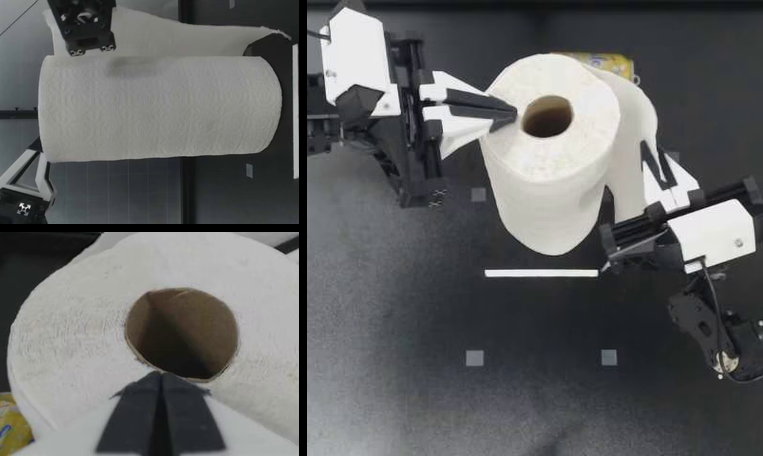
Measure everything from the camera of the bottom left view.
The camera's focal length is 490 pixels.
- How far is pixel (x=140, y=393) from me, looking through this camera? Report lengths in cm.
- 9.7 cm
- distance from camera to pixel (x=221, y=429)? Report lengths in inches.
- 3.1 in
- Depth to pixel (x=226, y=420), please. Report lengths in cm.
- 8.2 cm
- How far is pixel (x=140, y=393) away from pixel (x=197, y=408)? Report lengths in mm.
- 14 mm
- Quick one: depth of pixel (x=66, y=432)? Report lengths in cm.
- 7.8 cm
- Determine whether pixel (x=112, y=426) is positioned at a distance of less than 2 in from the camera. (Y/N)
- N
